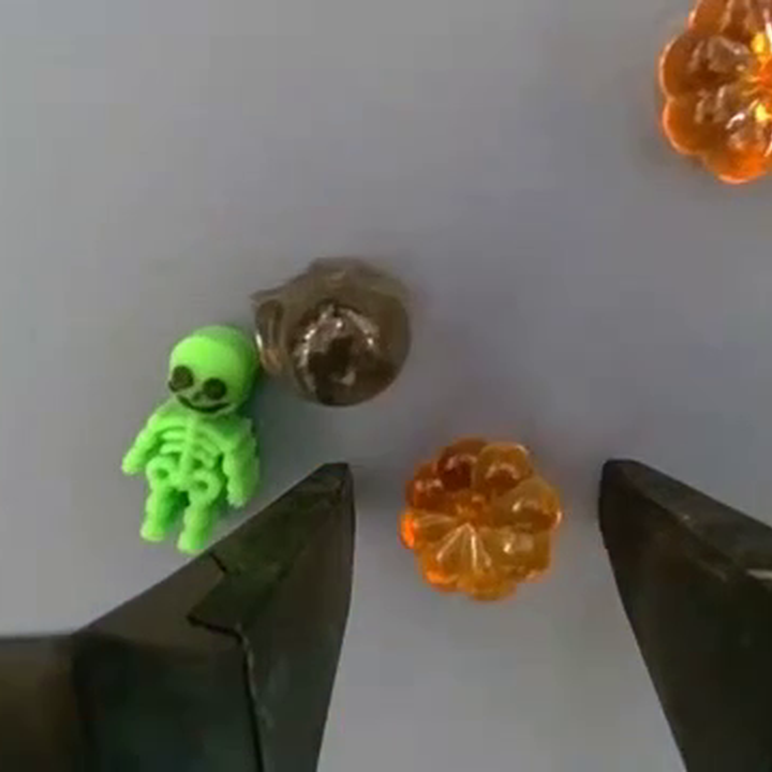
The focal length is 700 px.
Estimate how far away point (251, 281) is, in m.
0.102
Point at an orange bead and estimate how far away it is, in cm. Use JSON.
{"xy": [764, 71], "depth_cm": 8.2}
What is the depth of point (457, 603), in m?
0.116
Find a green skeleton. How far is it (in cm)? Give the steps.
Pixel: (191, 453)
Edges: (138, 439), (254, 439)
Size in pixels = 254 - 138 = 116 px
Actual size ≈ 1.6 cm
Depth = focal length × actual size / size in pixels = 700 × 1.6 / 116 = 9.7 cm
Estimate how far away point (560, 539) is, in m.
0.110
